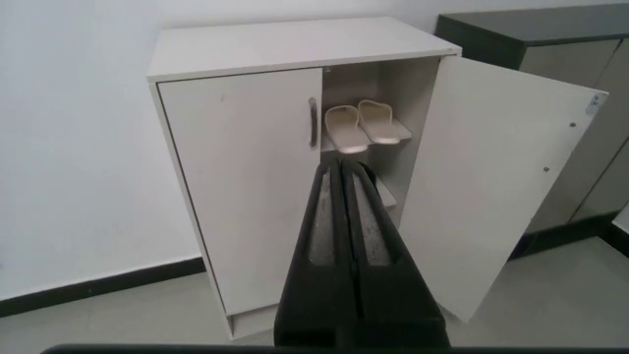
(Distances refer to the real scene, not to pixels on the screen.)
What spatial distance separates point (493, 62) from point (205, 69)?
56.5 centimetres

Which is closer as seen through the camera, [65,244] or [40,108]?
[40,108]

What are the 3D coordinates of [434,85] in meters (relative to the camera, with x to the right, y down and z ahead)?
(0.228, -0.180, 0.600)

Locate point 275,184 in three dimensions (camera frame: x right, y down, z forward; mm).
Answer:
(-68, 5, 602)

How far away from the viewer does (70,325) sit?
3.036 feet

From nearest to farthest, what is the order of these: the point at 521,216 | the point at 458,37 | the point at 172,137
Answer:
the point at 172,137 < the point at 521,216 < the point at 458,37

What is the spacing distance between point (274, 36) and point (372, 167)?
50.8cm

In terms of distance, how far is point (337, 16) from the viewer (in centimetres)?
72.0

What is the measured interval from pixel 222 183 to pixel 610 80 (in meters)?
0.871

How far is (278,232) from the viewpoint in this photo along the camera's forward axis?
2.244 feet

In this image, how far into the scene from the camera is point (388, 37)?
1.923 feet

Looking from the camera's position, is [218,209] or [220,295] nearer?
[218,209]

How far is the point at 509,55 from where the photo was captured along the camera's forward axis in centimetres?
61.7

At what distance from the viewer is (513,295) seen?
3.445 ft

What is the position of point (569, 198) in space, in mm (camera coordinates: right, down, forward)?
(803, 51, 1000)

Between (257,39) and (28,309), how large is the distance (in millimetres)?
1035

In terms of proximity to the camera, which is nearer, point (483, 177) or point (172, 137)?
point (172, 137)

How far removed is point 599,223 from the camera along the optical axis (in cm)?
120.7

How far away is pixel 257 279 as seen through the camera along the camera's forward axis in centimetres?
75.7

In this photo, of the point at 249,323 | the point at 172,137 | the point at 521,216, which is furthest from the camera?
the point at 249,323

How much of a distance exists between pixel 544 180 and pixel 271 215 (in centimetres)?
48.5

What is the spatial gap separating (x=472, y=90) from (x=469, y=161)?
5.27 inches

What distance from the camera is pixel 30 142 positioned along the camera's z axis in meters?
0.696
